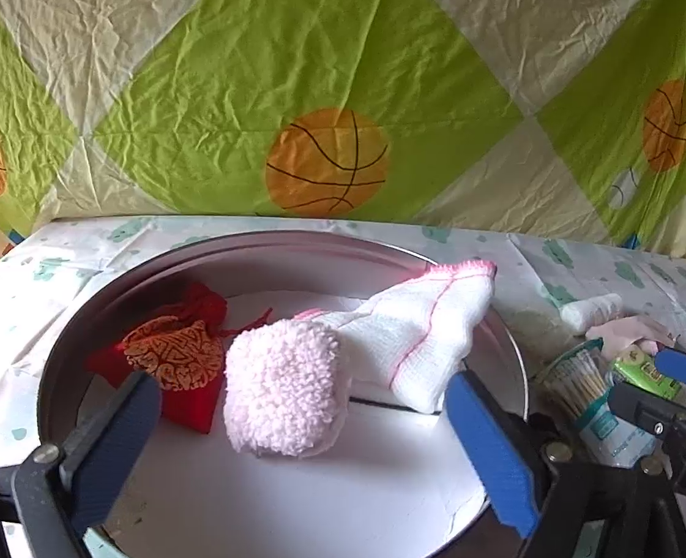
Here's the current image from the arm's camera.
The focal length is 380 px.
1. Of the round metal tin at x=511, y=343 and the spot at x=14, y=298, which one is farther from the camera? Answer in a sentence.
The more distant is the spot at x=14, y=298.
2. Which is the closer of the two, the patterned sheet at x=313, y=67 or the red pouch at x=172, y=364? Tell me briefly.
Closer: the red pouch
3. Looking at this photo, what's the depth of the spot at x=441, y=208 (centimeters)? Tell me briefly.
Roughly 48.6 cm from the viewpoint.
4. Which of these is closer to the viewer: the spot at x=166, y=73 or the spot at x=331, y=421? Answer in a sentence.
The spot at x=331, y=421 is nearer.
5. depth from camera for the spot at x=138, y=507
Report lengths in centimeters. Answer in a sentence.
The depth is 14.8 cm.
6. How far from the camera would you say the spot at x=224, y=383 is (centimeters)? Answer in a sentence.
It's about 23.5 cm away.
